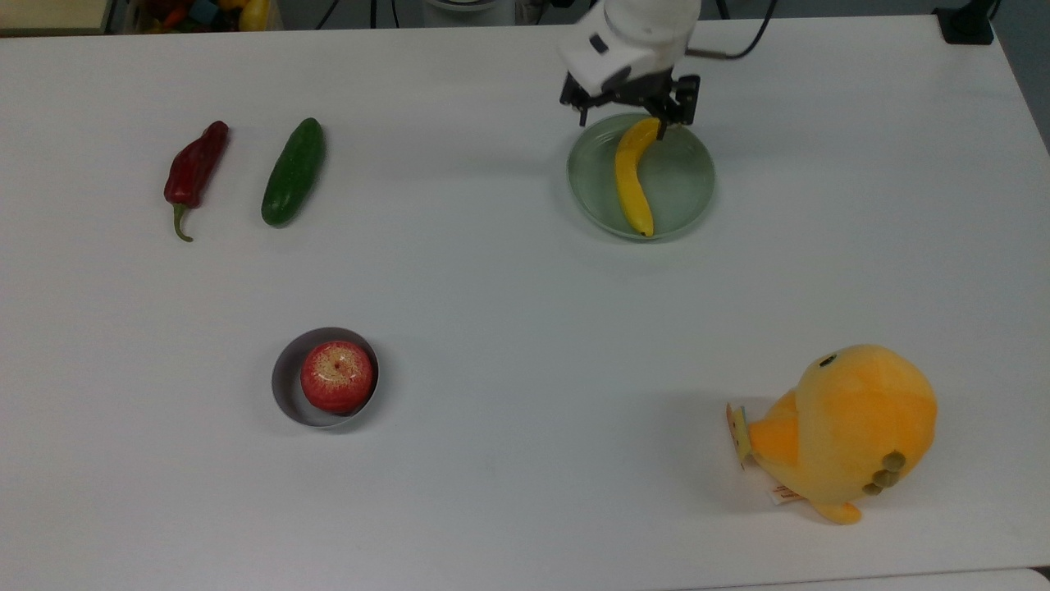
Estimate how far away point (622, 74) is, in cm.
68.4
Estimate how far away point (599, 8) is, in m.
0.68
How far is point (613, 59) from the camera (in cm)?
66.7
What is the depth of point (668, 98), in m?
0.82
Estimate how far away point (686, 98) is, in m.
0.78
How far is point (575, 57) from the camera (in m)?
0.68
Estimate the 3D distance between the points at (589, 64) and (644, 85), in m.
0.09
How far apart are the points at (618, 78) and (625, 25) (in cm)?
5.0
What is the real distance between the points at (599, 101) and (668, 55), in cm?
13.4
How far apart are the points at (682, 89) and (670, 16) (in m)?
0.15
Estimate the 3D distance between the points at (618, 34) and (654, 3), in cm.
5.8
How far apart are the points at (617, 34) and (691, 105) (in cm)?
15.8
